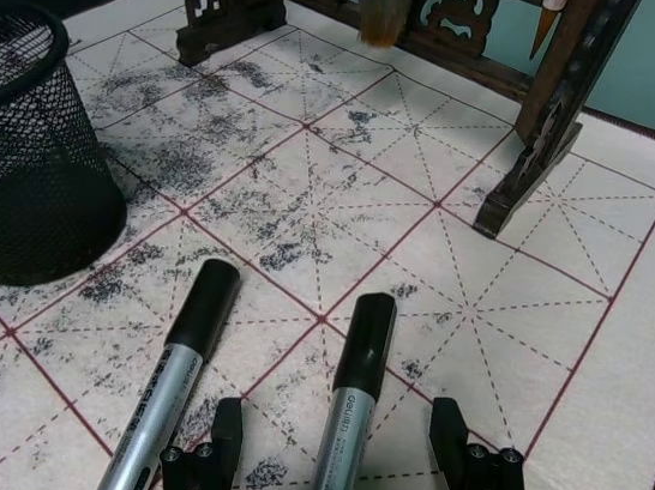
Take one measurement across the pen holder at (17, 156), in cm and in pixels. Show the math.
Actual size ≈ 12.5 cm
Opposite edges: (30, 4), (30, 284)
Size in pixels = 284 − 4 = 280 px
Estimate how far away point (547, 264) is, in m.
0.243
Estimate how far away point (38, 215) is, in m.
0.203
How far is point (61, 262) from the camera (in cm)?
22.6
